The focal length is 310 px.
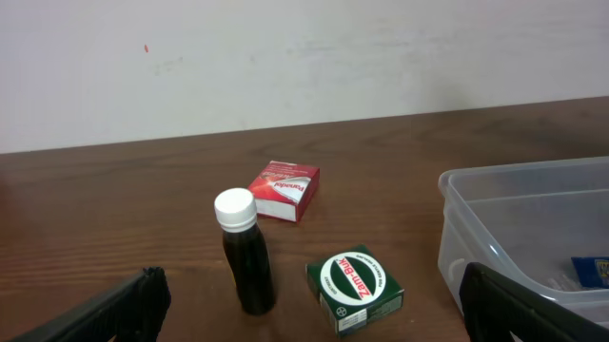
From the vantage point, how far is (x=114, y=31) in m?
0.50

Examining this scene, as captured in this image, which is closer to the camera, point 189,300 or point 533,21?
point 189,300

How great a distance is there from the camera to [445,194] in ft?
0.81

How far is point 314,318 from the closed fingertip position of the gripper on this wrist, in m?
0.19

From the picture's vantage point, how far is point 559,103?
63.0 cm

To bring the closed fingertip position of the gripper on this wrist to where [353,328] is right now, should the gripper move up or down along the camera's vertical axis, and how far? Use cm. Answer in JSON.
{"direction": "down", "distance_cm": 9.0}

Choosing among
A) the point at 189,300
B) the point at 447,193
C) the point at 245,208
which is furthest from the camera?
the point at 189,300

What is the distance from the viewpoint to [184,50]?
0.53 metres

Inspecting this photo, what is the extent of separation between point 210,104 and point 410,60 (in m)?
0.38

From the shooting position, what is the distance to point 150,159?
0.54m

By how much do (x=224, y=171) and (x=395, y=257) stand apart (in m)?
0.29

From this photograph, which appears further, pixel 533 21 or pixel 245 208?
pixel 533 21

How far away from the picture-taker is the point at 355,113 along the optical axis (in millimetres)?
609

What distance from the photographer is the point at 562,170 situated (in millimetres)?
255

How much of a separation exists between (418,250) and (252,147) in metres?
0.34

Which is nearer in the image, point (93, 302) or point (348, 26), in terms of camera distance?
point (93, 302)

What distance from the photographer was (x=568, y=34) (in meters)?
0.56

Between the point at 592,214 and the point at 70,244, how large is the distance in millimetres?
553

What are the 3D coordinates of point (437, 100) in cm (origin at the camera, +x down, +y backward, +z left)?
(-14.0, -60.5, -25.4)

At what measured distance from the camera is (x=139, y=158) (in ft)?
1.79

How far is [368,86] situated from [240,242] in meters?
0.44

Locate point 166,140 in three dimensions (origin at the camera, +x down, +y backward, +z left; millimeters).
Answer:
(-62, -602, 277)

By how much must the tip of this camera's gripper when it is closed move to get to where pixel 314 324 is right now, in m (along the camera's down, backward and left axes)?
(0.094, -0.162, -0.007)

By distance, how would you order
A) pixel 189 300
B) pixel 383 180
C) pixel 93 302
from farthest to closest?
pixel 383 180 → pixel 189 300 → pixel 93 302

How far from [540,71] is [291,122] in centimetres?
49.1

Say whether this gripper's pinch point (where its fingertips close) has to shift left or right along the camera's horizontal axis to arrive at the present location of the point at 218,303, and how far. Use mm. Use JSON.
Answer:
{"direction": "left", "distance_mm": 80}

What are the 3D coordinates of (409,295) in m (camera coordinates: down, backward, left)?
(0.111, -0.274, -0.091)
